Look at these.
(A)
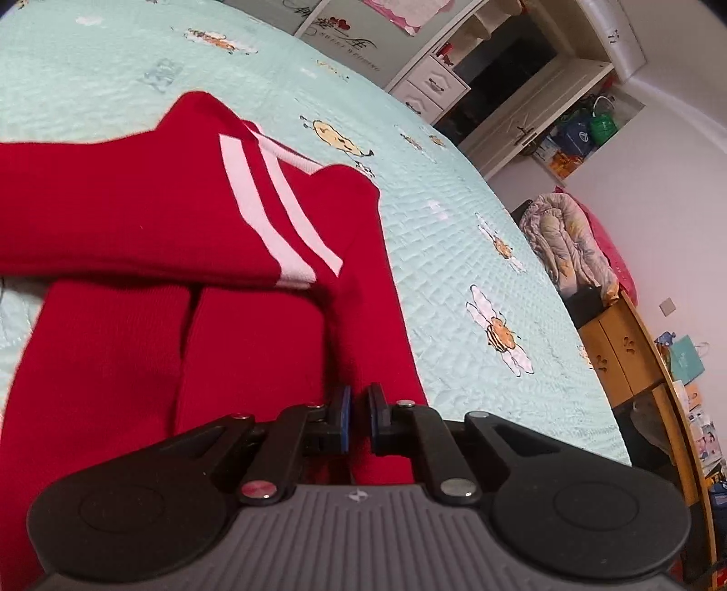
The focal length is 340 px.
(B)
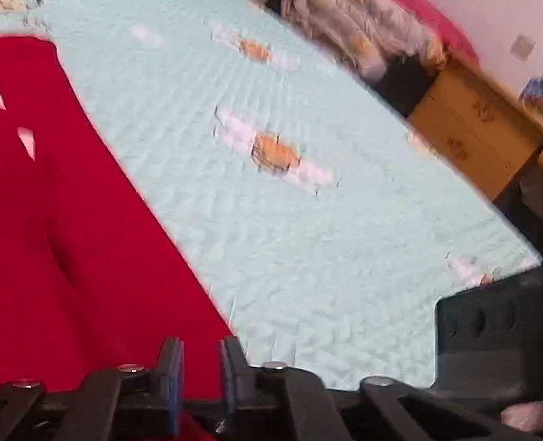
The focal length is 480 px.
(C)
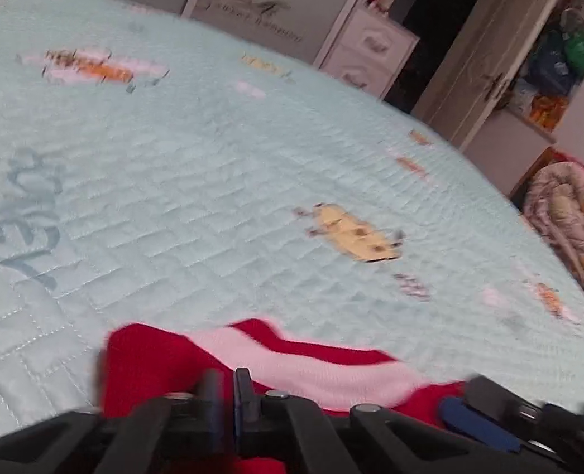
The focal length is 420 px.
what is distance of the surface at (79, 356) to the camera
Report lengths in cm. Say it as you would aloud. fifteen centimetres
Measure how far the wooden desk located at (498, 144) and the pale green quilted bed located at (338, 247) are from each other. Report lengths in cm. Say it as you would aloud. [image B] one hundred twenty-one centimetres
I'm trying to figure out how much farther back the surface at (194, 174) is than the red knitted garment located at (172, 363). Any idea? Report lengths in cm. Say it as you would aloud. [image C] seventeen centimetres
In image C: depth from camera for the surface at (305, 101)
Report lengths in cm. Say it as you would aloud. seventy-one centimetres
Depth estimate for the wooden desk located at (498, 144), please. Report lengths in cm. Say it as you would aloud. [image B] one hundred thirty-nine centimetres
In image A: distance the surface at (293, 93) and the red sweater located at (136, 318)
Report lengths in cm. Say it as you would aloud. forty-seven centimetres
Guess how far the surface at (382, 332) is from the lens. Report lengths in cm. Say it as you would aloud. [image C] twenty-eight centimetres
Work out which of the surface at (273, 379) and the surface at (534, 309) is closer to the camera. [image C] the surface at (273, 379)
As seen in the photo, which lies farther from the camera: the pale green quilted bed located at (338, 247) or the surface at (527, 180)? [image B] the surface at (527, 180)
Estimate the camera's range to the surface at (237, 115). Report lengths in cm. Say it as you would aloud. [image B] fifty-two centimetres
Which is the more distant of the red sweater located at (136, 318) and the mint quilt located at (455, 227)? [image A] the mint quilt
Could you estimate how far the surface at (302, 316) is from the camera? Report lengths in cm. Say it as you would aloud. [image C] twenty-five centimetres
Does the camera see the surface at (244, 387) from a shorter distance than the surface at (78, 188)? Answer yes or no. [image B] yes
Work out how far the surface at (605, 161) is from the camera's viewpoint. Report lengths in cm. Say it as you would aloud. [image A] one hundred eighty-two centimetres
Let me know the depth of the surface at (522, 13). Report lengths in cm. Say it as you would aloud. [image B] one hundred seventy-three centimetres
